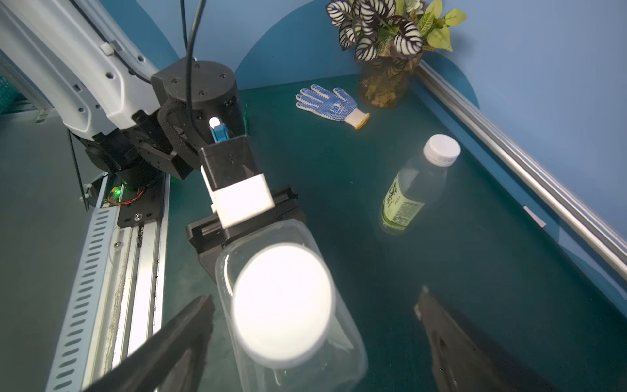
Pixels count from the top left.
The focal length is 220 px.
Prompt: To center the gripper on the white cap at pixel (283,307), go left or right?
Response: Looks like left.

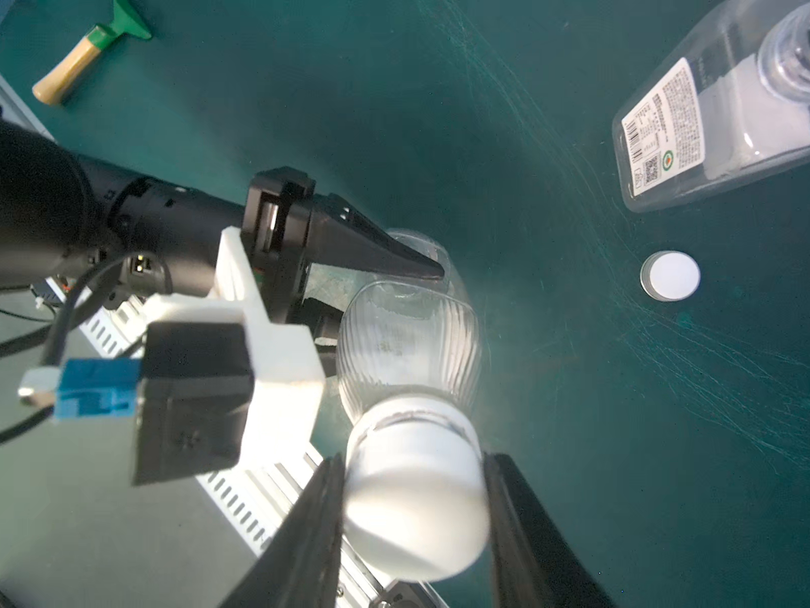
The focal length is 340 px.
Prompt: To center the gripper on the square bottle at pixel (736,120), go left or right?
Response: Looks like right.

